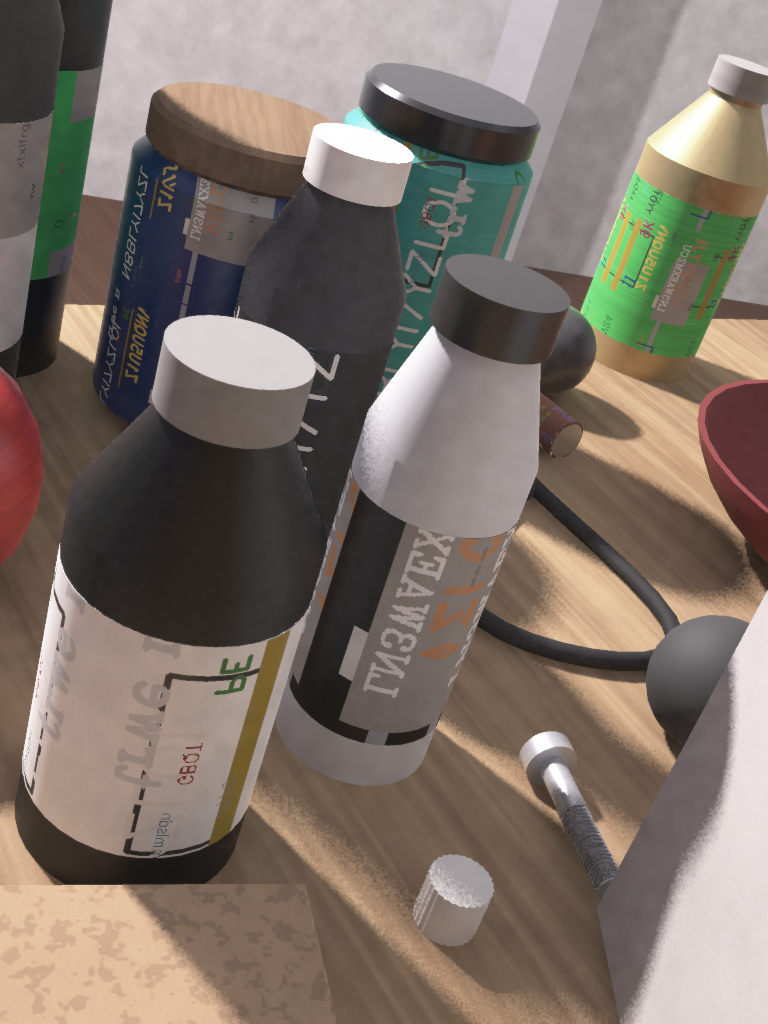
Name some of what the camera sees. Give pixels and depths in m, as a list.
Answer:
- bottle (423, 526): 0.297 m

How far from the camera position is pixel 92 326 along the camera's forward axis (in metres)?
0.52

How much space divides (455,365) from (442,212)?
0.645 ft

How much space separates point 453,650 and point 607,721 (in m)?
0.09

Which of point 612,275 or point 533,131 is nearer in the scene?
point 533,131

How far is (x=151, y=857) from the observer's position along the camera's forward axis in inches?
11.03

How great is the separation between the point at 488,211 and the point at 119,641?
0.28 meters

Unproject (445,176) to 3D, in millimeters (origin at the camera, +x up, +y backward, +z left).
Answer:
(122, -459, -22)

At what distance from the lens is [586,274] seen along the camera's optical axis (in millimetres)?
3729

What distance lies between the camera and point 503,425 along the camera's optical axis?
28.9 centimetres

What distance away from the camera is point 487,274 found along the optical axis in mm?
288

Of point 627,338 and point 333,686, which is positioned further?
point 627,338

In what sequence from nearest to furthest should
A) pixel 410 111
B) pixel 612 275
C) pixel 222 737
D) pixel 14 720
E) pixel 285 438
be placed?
pixel 285 438, pixel 222 737, pixel 14 720, pixel 410 111, pixel 612 275

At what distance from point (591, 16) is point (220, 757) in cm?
288.4

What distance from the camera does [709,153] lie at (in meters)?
0.59

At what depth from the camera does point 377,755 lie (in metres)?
0.34

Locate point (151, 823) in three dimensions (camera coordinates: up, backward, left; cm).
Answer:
(-6.8, -27.4, 5.1)

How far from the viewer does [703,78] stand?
11.383 ft
